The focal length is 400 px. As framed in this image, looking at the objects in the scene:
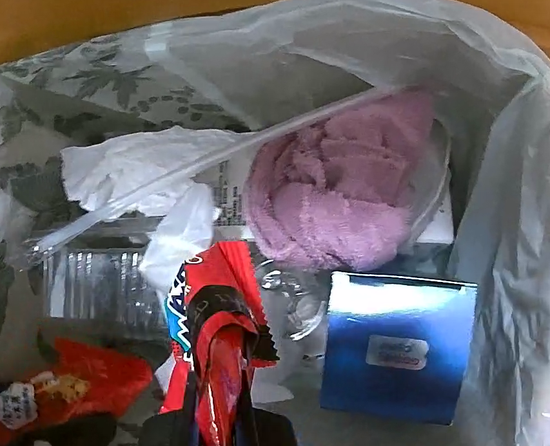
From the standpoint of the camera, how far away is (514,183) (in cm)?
14.8

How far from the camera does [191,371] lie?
9.8 cm

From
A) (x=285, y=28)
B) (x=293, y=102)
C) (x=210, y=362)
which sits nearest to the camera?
(x=210, y=362)

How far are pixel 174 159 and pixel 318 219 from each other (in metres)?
0.079

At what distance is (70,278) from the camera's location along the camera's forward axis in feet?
0.565

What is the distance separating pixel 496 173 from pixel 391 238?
66 mm

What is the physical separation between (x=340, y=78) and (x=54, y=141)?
0.143 meters

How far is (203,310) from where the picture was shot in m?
0.098

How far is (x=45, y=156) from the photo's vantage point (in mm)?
177

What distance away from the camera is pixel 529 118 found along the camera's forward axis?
0.427 ft

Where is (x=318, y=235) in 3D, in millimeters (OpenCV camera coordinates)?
(17, 4, 150)

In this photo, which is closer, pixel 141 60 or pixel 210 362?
pixel 210 362

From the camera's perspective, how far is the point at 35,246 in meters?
0.171

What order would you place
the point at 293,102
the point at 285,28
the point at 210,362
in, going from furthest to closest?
the point at 293,102 > the point at 285,28 > the point at 210,362

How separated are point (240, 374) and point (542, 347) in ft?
0.376

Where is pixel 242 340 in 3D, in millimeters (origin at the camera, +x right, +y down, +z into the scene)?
(-8, 29, 96)

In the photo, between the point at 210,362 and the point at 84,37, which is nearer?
the point at 210,362

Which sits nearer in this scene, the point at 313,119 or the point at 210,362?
the point at 210,362

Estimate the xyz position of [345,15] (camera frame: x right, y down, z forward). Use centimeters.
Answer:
(2.7, -7.4, 12.5)

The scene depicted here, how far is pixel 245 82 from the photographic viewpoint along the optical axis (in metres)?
0.164

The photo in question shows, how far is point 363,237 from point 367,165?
29 millimetres

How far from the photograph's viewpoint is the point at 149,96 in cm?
18.0

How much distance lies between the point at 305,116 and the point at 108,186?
10.0 cm
